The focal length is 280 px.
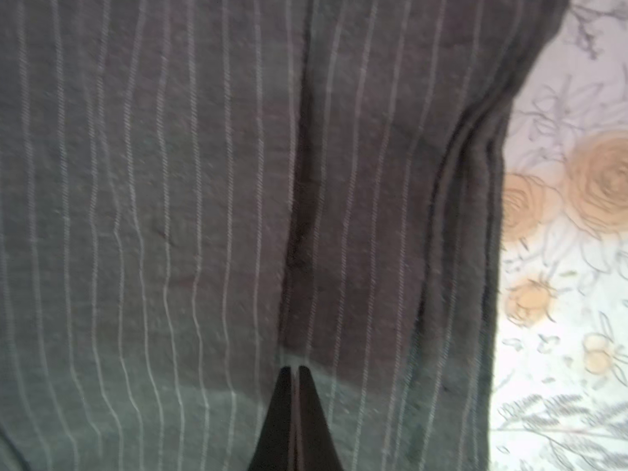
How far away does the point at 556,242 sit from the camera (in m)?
0.126

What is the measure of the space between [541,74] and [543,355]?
0.363ft

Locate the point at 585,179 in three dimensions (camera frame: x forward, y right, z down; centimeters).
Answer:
(12.2, 11.0, -2.2)

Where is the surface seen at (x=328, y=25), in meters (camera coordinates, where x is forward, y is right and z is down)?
(0.089, 0.004, -0.063)

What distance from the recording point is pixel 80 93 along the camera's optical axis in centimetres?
8.8

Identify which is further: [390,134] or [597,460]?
[597,460]

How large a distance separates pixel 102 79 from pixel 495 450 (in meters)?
0.214

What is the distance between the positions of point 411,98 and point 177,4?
3.28 inches

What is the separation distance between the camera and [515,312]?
5.13 inches

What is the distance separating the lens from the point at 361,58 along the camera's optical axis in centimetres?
9.3

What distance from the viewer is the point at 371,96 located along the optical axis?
97 mm

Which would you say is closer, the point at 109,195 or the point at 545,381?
the point at 109,195

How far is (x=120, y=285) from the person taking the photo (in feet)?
0.330

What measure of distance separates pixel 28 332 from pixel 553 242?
8.34 inches

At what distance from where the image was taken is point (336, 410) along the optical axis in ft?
0.418

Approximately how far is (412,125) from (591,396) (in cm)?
13.7

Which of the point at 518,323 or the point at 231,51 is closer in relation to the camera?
the point at 231,51

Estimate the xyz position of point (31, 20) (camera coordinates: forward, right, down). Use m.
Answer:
(0.084, -0.093, -0.066)

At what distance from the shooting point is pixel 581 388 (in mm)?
135

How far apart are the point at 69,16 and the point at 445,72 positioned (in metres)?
0.128

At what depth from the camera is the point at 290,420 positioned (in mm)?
71
